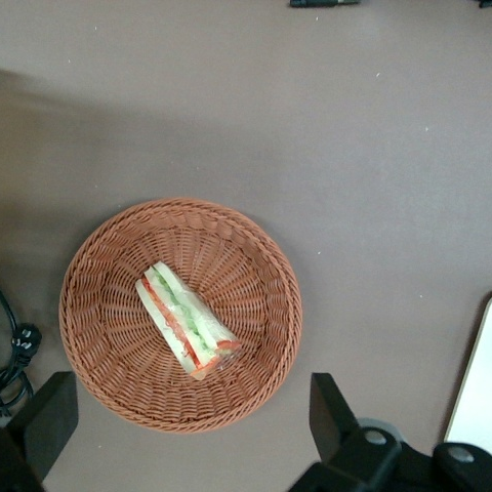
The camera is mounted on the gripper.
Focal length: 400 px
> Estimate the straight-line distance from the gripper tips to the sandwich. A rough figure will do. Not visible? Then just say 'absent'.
27cm
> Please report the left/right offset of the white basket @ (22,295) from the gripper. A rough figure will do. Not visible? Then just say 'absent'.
absent
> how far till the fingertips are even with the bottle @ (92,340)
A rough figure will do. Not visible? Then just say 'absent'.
absent
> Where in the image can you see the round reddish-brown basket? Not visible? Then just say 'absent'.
(100,308)
